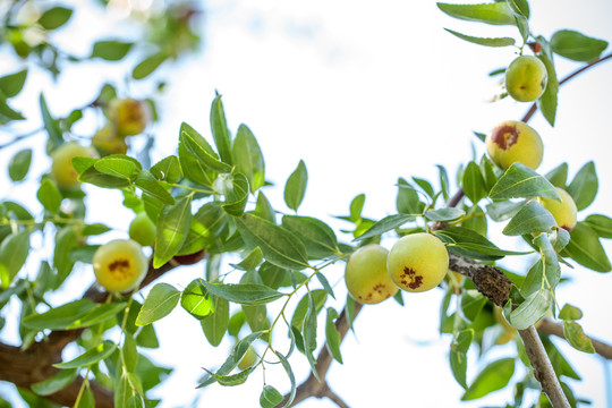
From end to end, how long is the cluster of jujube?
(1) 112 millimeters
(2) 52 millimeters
2

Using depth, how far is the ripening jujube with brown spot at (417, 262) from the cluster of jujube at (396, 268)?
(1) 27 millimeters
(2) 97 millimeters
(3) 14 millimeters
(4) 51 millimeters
3

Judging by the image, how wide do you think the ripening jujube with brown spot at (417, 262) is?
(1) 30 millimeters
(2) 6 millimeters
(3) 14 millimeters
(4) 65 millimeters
1

